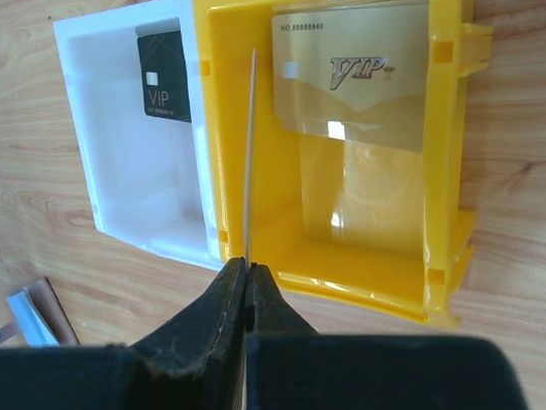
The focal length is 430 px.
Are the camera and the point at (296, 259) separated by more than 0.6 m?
No.
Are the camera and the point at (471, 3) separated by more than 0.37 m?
No.
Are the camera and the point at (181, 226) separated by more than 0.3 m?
Yes.
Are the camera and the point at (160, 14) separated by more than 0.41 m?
No.
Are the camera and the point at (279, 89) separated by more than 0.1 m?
Yes.
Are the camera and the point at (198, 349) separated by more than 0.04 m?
Yes.
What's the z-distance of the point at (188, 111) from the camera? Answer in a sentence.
The depth of the point at (188, 111) is 0.293 m.
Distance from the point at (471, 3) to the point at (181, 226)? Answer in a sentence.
The vector from the point at (181, 226) to the point at (471, 3) has a length of 0.253 m.
